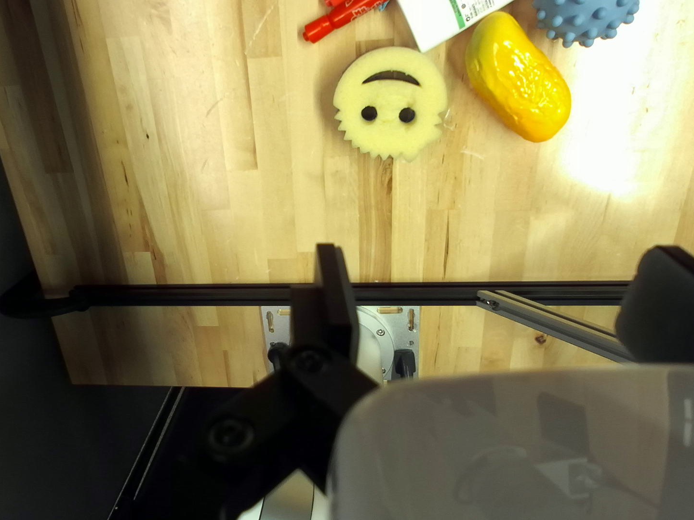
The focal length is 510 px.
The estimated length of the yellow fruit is 11 centimeters.
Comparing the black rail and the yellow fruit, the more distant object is the black rail.
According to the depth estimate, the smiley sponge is 47 centimeters from the camera.
